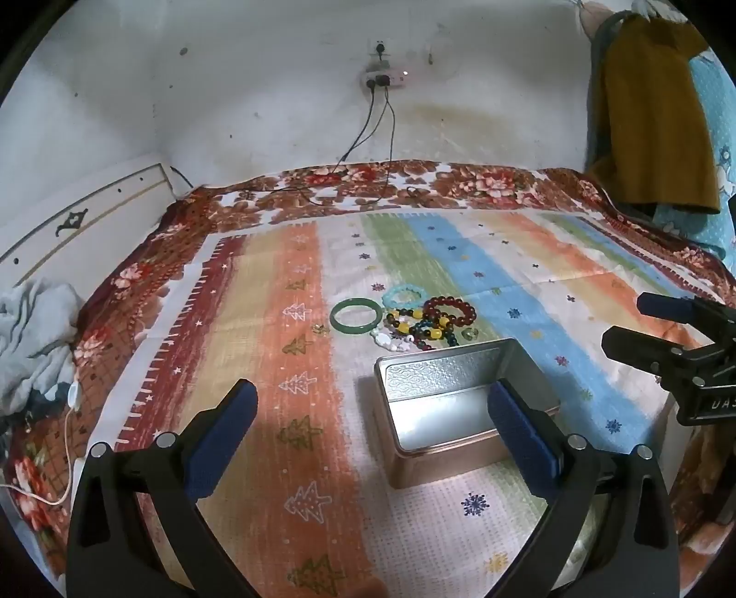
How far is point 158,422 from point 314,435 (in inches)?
7.27

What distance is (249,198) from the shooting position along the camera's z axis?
0.863m

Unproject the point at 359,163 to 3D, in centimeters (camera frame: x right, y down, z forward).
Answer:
(-5.4, -57.4, 105.6)

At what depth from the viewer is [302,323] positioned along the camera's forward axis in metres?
0.389

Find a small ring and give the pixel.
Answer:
[469, 332]

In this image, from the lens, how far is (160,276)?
504 millimetres

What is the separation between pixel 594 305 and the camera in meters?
0.404

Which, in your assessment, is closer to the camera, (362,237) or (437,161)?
(362,237)

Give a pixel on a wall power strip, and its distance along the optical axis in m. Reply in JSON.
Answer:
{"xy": [382, 78], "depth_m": 0.813}

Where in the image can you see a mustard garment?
(653,115)

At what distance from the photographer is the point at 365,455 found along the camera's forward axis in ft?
0.739

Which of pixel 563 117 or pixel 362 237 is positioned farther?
pixel 563 117

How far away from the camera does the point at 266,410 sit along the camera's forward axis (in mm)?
263

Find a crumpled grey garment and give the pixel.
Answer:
[32, 331]

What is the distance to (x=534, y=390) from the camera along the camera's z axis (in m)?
0.217

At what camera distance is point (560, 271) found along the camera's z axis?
50.3 cm

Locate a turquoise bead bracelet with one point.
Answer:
(405, 295)

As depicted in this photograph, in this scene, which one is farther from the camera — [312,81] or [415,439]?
[312,81]

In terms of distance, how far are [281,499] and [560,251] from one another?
2.415 ft

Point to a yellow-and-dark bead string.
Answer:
(414, 322)

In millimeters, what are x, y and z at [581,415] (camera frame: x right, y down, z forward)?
(234, 125, 234)

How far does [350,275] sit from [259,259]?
0.696 ft

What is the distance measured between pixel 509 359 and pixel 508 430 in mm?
195
